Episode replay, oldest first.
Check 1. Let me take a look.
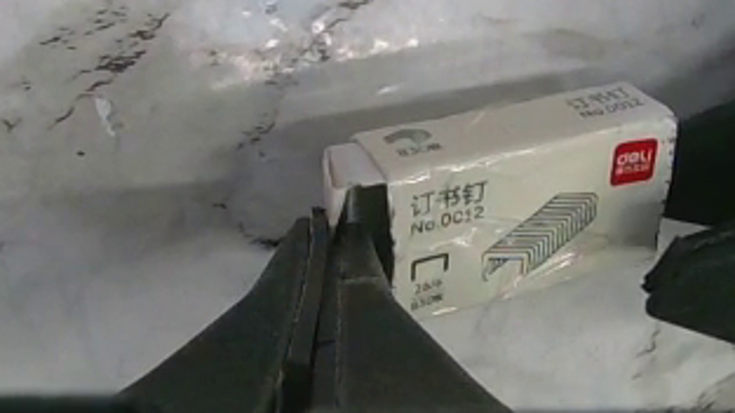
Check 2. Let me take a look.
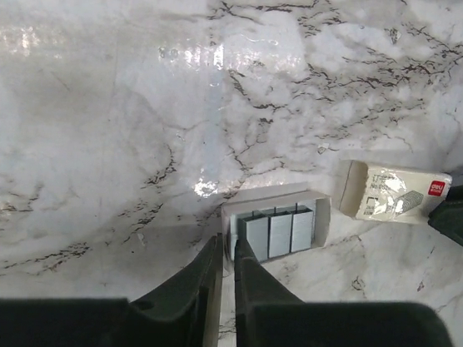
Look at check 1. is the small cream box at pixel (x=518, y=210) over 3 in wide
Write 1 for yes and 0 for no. 0
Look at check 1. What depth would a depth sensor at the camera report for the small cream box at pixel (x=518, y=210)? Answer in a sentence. I'd estimate 6.0 in.
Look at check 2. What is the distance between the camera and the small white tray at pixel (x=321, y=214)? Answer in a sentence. I'd say 6.7 in.
